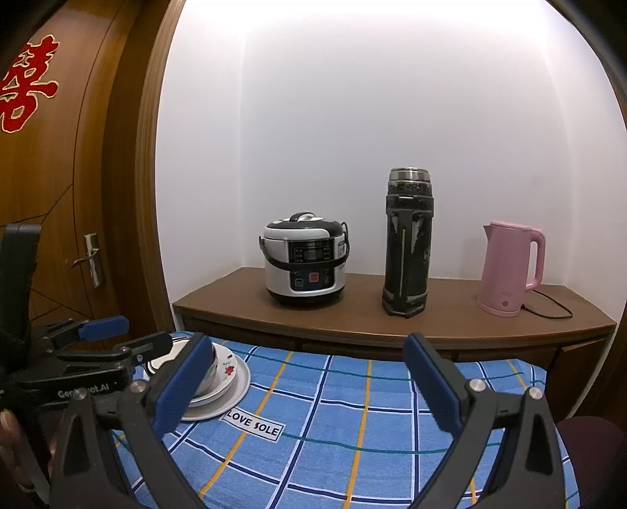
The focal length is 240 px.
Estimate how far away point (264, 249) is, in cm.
58.0
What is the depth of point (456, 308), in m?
0.530
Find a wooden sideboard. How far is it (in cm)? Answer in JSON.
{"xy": [234, 308], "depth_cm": 58.4}
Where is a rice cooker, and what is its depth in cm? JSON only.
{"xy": [305, 249], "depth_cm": 53.7}
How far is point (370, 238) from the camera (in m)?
0.805
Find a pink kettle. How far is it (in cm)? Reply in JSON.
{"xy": [504, 280], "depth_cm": 44.8}
